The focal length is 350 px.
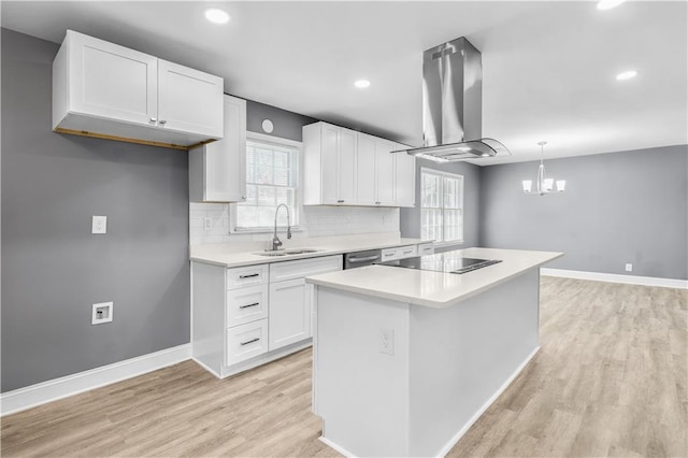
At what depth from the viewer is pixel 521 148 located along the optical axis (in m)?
6.04

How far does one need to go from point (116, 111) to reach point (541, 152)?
21.1 ft

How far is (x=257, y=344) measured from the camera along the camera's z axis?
2898 millimetres

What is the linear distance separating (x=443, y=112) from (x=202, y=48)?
178cm

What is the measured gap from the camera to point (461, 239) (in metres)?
7.52

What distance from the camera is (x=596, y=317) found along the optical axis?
434 centimetres

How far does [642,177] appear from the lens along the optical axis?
20.2 ft

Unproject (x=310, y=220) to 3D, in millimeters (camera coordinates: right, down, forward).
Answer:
(-398, -95, 4141)

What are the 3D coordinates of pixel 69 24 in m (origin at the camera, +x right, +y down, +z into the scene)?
(-1.70, -1.27, 2.18)

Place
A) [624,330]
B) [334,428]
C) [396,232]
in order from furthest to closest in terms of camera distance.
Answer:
[396,232] → [624,330] → [334,428]

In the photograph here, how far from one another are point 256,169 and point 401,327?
2.52 m

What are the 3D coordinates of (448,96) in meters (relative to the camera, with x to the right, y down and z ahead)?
(0.75, -0.95, 2.53)

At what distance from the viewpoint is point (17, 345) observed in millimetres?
2268

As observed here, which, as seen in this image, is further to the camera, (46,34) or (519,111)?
(519,111)

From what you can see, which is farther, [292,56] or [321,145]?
[321,145]

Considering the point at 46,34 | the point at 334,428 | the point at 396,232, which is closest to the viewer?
the point at 334,428

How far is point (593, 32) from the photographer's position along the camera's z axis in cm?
231

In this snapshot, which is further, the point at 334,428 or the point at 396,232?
the point at 396,232

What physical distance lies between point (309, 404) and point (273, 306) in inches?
35.4

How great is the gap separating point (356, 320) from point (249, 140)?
2418 millimetres

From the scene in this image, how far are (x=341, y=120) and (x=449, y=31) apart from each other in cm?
213

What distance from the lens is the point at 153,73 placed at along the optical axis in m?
2.35

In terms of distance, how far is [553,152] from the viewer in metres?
6.33
